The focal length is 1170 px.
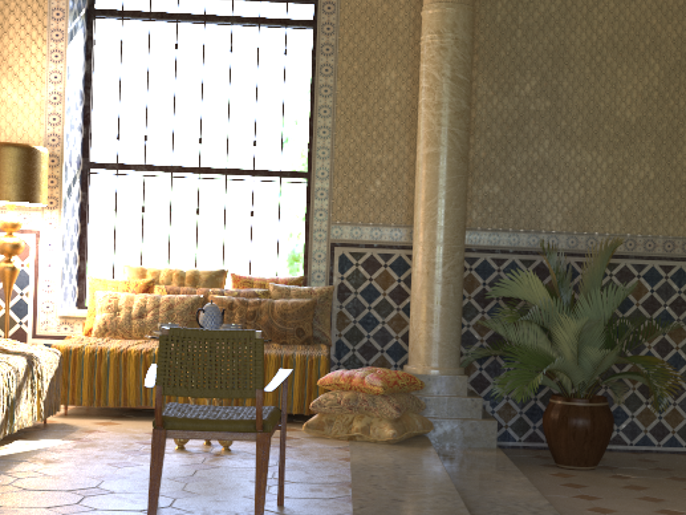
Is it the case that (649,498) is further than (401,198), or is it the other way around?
(401,198)

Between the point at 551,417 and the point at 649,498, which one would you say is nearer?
the point at 649,498

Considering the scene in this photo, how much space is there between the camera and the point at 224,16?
14.6m

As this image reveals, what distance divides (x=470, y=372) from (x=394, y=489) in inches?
199

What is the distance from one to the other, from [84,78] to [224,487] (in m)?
7.49

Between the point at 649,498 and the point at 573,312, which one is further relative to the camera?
the point at 573,312

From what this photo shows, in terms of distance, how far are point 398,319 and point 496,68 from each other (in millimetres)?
3115

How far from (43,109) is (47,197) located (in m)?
1.28

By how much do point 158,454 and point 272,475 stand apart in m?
1.94

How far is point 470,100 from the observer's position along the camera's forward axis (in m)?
12.9

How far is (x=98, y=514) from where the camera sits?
7.41m

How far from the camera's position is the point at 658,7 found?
1362cm

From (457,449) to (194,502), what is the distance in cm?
474

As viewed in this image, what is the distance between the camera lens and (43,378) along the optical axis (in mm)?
10917

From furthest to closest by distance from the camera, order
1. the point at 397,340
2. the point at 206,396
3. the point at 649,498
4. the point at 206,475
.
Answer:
the point at 397,340 → the point at 649,498 → the point at 206,475 → the point at 206,396

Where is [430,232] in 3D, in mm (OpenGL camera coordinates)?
(949, 263, -12673)

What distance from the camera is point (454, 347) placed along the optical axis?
41.7 ft

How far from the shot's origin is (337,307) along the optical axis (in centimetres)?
1356

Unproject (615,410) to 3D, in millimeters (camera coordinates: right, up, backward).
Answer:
(3183, -1793, -13539)

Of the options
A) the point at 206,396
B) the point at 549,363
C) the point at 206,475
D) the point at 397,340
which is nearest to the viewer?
the point at 206,396

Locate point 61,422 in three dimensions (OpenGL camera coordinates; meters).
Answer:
(-2.76, -1.63, -11.69)

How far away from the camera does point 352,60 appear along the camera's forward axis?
44.7 ft

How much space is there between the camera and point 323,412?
11.3 m
